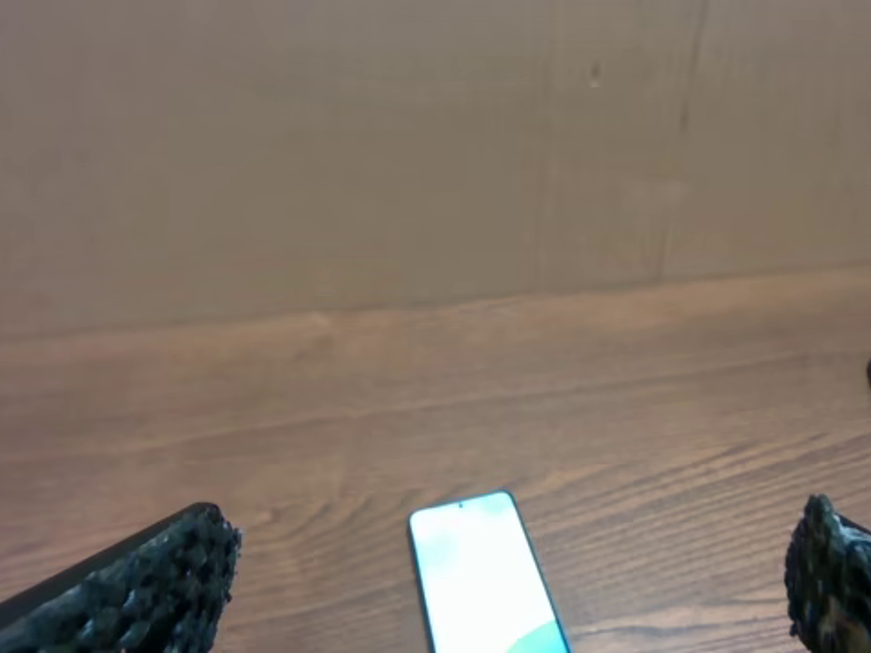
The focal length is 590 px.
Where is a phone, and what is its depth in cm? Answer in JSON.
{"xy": [490, 610], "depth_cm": 35.5}
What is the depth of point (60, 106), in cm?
48.1
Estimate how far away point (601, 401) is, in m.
0.523
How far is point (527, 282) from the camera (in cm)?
66.2
